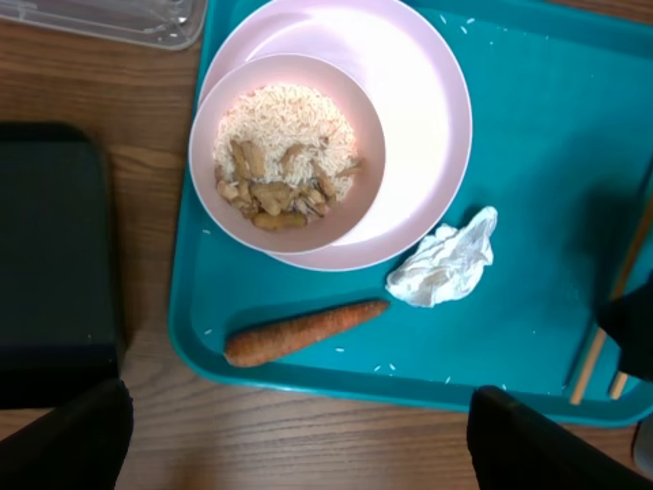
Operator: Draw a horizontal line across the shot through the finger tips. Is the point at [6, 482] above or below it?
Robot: Below
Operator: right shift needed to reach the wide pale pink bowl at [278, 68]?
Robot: Nope
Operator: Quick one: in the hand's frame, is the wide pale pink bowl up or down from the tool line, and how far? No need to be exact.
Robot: Up 0.05 m
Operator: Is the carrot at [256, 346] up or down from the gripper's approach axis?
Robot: Down
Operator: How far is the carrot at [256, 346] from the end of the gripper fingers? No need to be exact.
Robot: 0.23 m
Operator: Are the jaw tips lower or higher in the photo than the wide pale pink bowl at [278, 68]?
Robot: Lower
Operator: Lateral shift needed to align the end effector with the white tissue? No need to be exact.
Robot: Right 0.10 m
